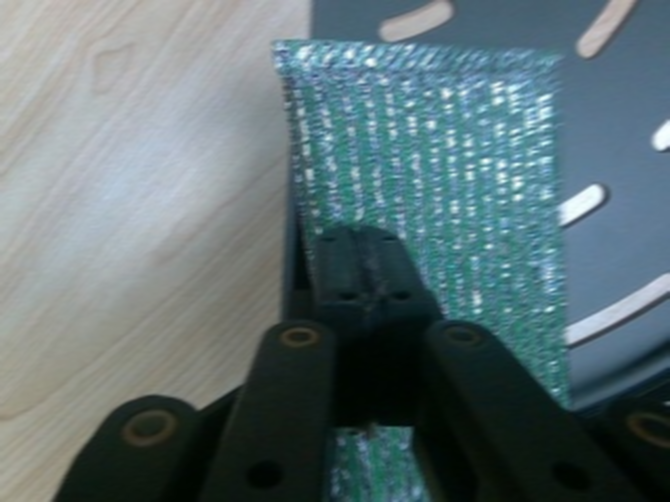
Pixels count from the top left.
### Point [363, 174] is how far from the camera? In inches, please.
5.0 inches

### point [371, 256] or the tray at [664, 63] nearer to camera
point [371, 256]

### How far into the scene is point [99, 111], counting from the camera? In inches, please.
6.2 inches

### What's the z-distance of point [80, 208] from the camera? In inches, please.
6.3 inches

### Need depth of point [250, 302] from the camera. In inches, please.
6.5 inches

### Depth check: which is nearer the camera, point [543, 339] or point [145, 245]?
point [543, 339]

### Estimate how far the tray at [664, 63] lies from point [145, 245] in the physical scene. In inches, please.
7.4 inches

